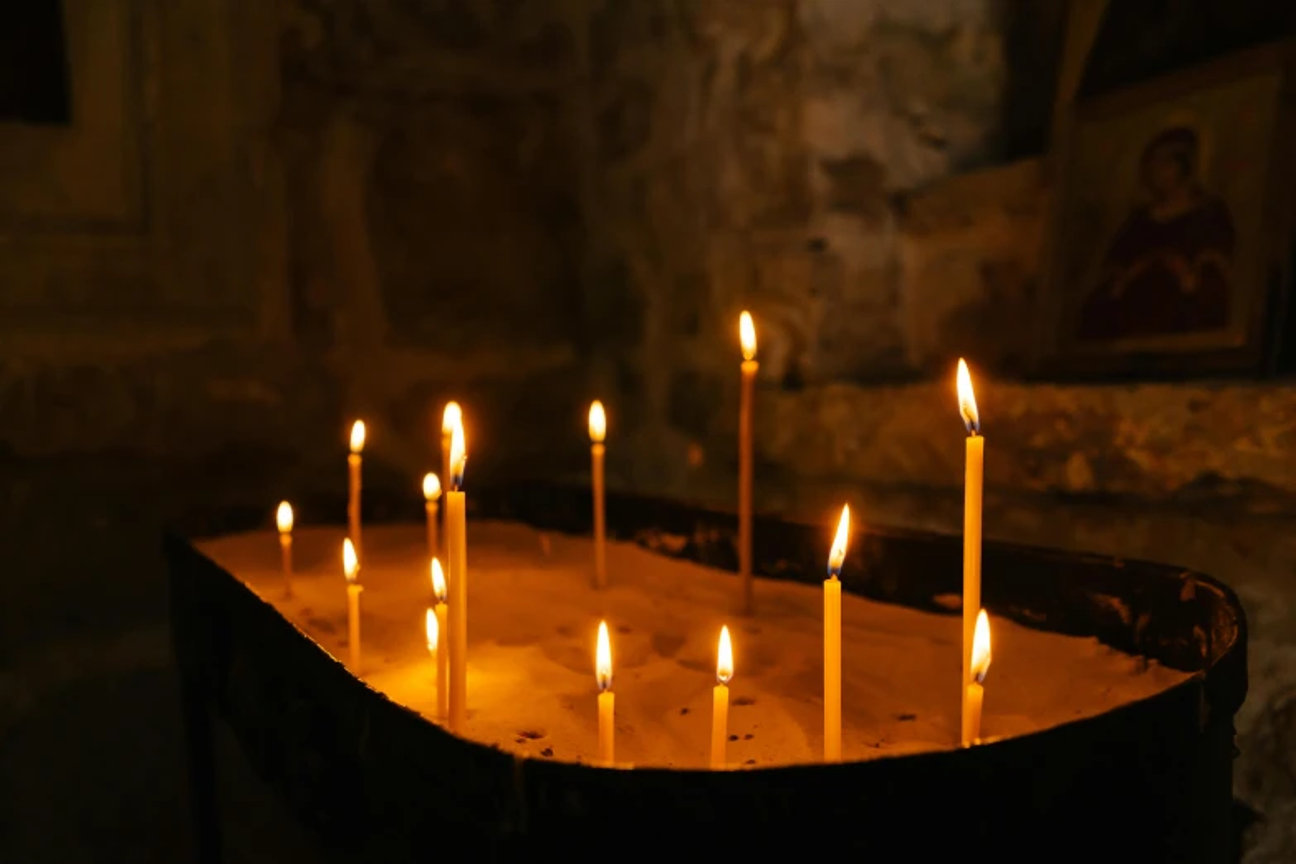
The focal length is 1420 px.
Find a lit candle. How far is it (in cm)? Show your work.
Location: (970, 527)
Opposite edges: (964, 725), (967, 364)
Apparent size = sqrt((967 - 964)^2 + (725 - 364)^2) = 361 px
Physical size: about 16.0 cm
Distance from the camera = focal length * physical size / apparent size = 1420 * 16.0 / 361 = 62.9 cm
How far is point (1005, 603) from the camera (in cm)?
79.2
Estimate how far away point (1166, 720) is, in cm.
54.4
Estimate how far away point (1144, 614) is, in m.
0.721
